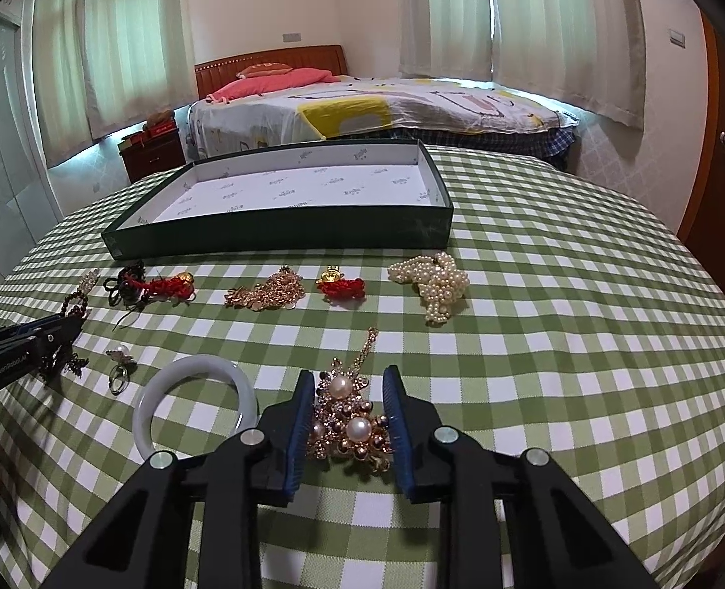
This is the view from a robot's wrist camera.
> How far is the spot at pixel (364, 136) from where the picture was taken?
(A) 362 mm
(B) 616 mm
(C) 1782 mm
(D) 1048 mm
B
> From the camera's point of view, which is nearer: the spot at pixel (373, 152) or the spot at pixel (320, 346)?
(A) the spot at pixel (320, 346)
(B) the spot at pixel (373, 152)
A
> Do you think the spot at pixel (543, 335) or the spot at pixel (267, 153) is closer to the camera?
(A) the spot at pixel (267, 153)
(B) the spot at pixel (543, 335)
B
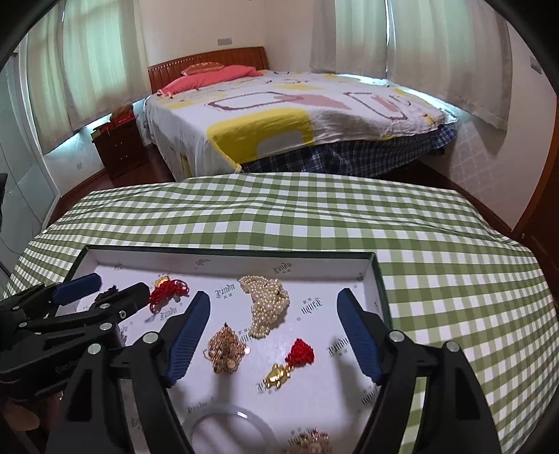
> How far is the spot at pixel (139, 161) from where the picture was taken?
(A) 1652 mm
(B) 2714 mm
A
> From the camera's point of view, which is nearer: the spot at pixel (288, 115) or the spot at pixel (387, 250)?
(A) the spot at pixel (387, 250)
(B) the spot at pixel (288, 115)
A
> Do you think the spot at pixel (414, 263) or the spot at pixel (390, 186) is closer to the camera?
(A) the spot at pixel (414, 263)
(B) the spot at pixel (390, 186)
A
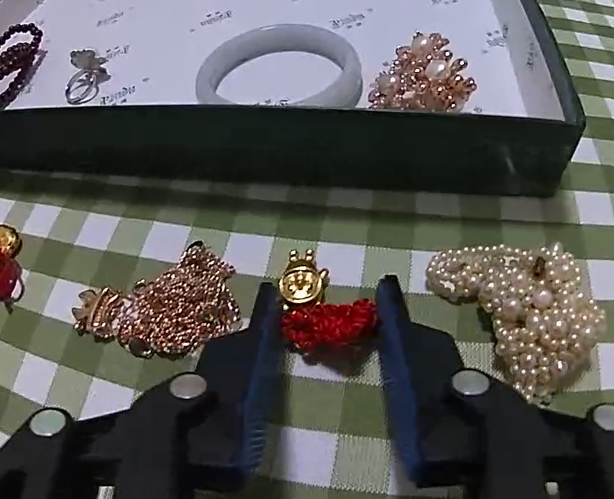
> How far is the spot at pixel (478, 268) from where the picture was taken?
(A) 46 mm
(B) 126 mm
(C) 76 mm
B
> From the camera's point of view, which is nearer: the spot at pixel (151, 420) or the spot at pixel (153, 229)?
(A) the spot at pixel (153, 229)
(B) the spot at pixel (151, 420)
B
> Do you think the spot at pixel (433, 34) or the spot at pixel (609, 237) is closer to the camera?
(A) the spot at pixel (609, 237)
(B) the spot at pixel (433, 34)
A
